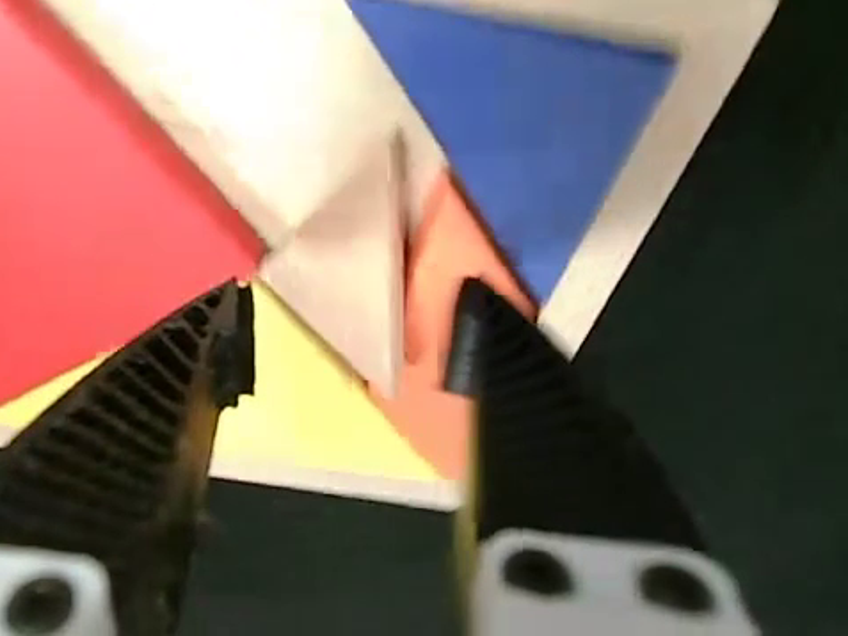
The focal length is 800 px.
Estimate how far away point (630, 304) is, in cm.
15.4
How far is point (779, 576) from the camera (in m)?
0.211
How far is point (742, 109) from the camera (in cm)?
12.8
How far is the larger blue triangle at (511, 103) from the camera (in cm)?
11.4
